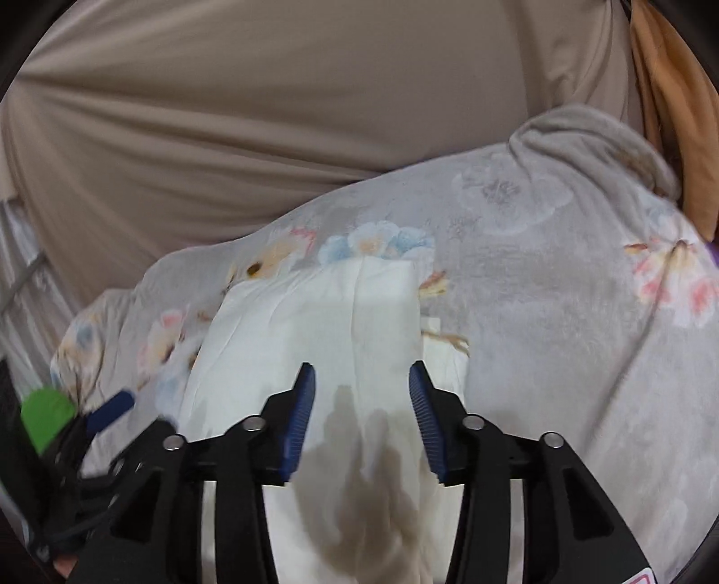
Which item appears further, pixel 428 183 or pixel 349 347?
pixel 428 183

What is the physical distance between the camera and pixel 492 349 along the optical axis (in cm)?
25.6

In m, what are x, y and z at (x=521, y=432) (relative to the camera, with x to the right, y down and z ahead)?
(0.136, 0.111, 0.189)

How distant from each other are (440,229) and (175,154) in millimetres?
512

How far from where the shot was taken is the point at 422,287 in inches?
13.46

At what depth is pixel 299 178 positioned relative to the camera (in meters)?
0.504

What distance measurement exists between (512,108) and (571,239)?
12.09 inches

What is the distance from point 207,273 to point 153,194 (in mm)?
238

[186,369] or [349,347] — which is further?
[186,369]

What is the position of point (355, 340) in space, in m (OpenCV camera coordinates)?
(-0.004, 0.026, 0.193)

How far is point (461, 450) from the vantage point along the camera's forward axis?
0.068 m

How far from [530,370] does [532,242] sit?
0.180 meters

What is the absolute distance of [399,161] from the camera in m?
0.492

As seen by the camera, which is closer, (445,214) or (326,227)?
(445,214)

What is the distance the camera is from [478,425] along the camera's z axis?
0.072 metres

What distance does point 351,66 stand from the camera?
326 millimetres

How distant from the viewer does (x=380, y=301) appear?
0.686 ft
